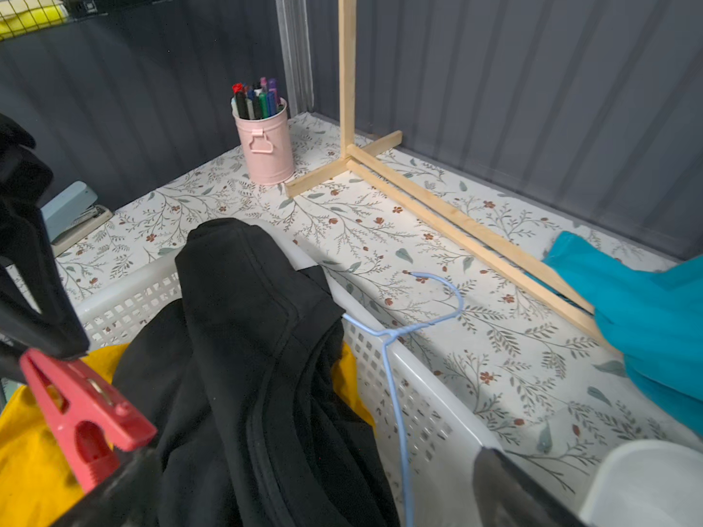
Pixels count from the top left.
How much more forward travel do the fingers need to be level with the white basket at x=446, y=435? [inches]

Looks like 4.1 inches.

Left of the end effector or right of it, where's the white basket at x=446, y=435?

That's right.

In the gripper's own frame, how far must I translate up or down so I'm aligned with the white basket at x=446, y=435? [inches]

The gripper should go 4.4 inches down.

